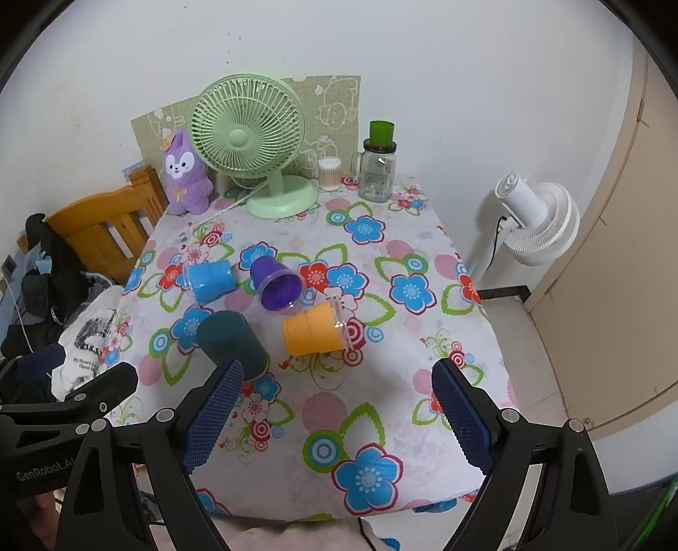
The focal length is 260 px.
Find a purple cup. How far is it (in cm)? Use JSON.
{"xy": [288, 288], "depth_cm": 41.3}
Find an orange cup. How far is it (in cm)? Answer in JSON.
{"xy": [316, 329], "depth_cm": 32.0}
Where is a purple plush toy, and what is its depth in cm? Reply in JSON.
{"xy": [189, 188], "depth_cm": 52.8}
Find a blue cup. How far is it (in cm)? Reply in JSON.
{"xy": [208, 280], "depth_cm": 38.0}
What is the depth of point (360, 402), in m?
0.32
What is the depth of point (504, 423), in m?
0.06
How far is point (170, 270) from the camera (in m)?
0.47
